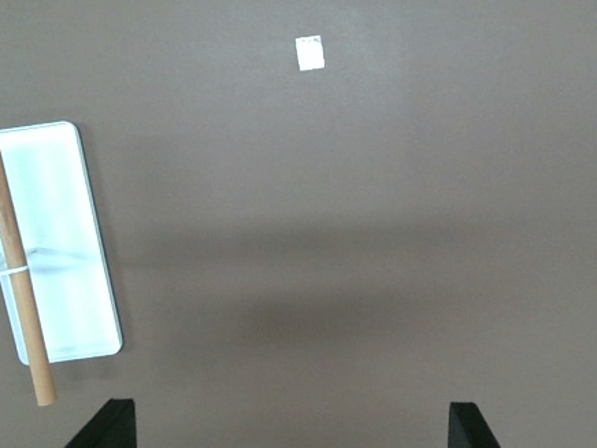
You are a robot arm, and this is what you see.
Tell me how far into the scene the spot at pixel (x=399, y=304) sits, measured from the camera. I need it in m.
0.546
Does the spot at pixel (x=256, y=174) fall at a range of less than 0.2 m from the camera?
nope
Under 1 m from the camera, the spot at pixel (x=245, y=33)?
yep
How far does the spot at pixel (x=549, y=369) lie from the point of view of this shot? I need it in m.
0.551
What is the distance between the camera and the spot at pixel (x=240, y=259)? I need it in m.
0.544
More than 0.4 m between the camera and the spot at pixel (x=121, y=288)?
yep
